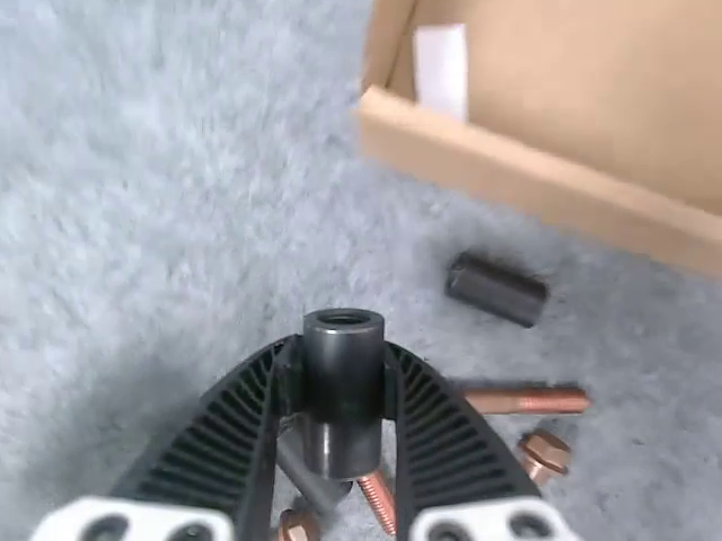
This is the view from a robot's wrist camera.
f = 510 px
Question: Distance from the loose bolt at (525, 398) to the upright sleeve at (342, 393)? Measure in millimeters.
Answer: 103 millimetres

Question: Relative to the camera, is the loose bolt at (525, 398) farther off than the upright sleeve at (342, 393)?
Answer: yes

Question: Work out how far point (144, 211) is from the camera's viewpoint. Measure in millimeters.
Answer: 196 millimetres

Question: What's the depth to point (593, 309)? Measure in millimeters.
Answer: 198 millimetres

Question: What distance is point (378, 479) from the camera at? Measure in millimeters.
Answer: 196 millimetres

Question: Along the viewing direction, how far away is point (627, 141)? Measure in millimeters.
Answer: 192 millimetres

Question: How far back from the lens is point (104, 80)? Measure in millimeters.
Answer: 192 millimetres

